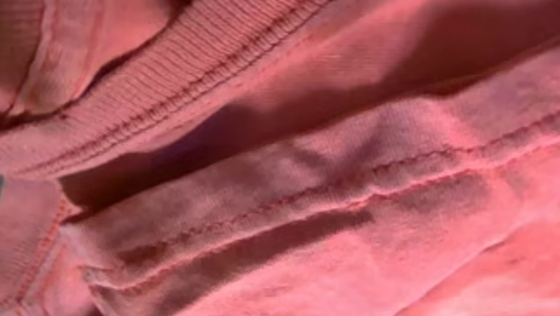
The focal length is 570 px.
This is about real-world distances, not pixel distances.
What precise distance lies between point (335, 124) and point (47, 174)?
60 millimetres

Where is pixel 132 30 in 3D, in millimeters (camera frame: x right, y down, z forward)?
(-25, -22, 94)

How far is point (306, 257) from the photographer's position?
12.5cm

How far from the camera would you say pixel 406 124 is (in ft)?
0.387

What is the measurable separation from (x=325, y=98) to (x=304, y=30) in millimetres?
19

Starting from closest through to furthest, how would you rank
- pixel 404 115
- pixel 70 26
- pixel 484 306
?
1. pixel 70 26
2. pixel 404 115
3. pixel 484 306

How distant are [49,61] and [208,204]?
4.4 centimetres

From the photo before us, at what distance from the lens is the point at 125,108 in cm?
10.1

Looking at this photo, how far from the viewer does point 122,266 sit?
0.121 meters

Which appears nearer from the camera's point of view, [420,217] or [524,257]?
[420,217]

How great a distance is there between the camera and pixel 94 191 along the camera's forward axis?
0.387 ft

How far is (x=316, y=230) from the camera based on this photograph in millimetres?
124

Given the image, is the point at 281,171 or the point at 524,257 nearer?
the point at 281,171

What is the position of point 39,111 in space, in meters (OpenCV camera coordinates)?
(-0.044, -0.008, 0.098)

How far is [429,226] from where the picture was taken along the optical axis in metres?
0.128

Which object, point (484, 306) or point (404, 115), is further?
point (484, 306)

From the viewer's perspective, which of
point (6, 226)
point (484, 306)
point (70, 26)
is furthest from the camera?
point (484, 306)

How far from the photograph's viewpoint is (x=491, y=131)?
0.122 m

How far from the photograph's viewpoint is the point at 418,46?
11.4 centimetres

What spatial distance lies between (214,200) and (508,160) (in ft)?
0.205

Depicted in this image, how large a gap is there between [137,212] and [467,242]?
0.074 metres

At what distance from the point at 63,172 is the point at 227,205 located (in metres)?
0.035

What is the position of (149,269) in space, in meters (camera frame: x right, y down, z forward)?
(-0.028, 0.024, 0.120)
